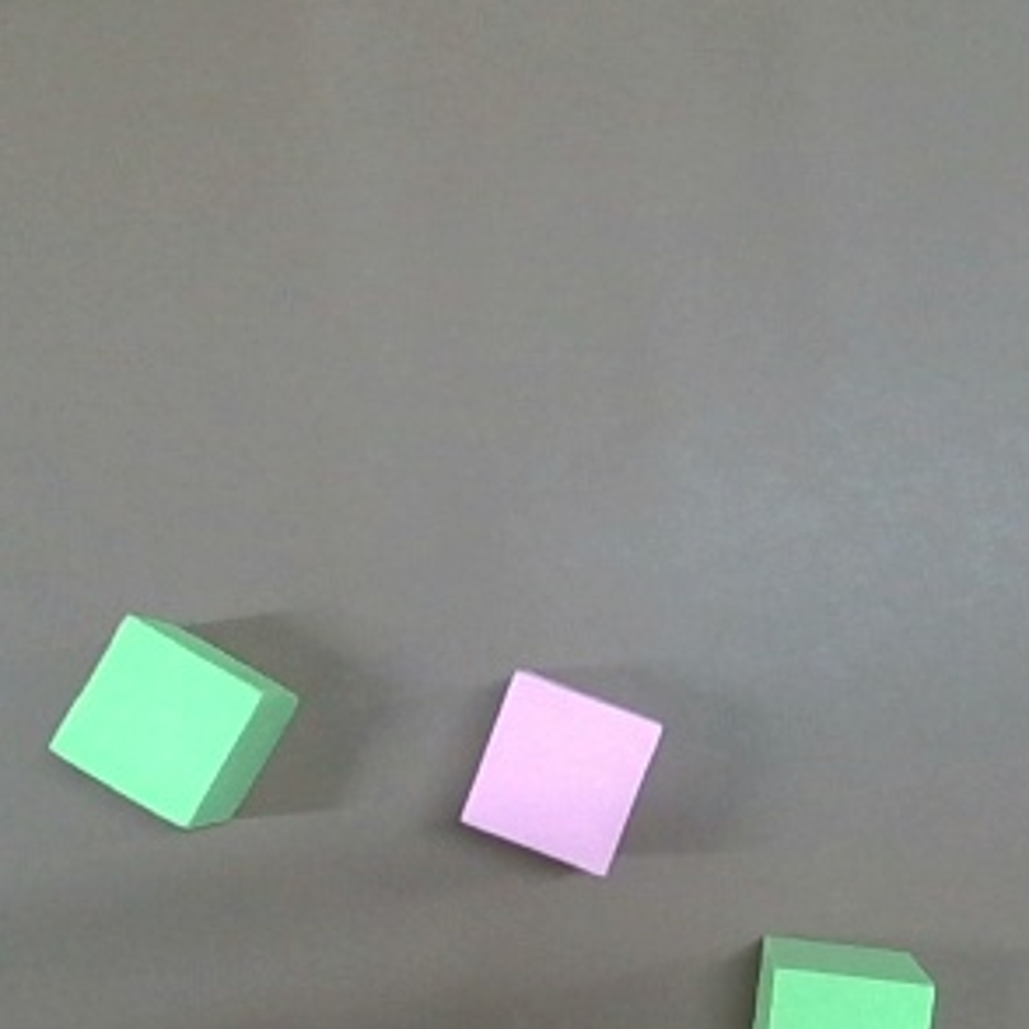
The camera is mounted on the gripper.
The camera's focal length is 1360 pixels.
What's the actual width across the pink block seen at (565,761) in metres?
0.057 metres.

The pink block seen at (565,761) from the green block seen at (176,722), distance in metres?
0.145 metres.

